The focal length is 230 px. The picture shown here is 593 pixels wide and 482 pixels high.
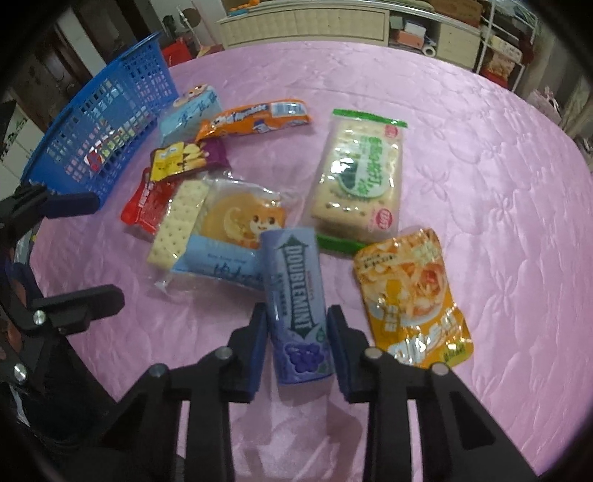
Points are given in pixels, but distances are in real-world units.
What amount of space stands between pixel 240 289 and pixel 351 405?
100mm

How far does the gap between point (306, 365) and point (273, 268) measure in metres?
0.049

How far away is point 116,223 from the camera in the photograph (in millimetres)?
180

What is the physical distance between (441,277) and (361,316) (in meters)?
0.055

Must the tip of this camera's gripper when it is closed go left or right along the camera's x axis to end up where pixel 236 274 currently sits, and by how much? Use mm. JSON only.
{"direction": "left", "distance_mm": 35}

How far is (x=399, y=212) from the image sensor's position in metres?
0.143

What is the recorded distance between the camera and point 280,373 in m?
0.098

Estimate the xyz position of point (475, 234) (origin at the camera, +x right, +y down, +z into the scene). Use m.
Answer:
(0.130, -0.012, 0.129)

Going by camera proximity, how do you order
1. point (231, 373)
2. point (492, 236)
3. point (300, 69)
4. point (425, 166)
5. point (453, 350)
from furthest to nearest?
point (300, 69)
point (425, 166)
point (492, 236)
point (453, 350)
point (231, 373)

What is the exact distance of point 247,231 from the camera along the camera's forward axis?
4.90 inches

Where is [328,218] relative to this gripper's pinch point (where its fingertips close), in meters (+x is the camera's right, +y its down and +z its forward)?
(0.017, -0.057, 0.009)

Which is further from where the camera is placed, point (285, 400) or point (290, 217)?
point (290, 217)

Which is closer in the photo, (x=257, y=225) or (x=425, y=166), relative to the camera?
(x=257, y=225)

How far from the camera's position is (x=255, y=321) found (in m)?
0.100

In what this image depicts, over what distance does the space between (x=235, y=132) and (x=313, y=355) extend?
0.609 ft

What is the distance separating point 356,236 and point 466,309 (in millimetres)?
91

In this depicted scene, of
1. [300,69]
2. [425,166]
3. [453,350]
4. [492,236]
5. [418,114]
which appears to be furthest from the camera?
[300,69]

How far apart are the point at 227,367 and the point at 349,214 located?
0.350 feet

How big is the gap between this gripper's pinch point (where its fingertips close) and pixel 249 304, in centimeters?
3.3

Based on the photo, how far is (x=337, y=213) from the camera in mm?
137

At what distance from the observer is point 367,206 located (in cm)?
13.5

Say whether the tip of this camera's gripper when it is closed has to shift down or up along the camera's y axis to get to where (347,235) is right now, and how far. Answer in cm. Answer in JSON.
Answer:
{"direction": "up", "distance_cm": 4.6}

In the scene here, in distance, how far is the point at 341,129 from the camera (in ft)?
0.533

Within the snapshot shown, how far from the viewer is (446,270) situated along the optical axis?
0.412 feet

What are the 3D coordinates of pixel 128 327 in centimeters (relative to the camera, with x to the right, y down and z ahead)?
(-14.1, 6.3, 14.1)

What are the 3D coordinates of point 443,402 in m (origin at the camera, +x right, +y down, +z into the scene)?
(0.046, 0.047, 0.049)

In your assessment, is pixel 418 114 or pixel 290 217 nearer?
pixel 290 217
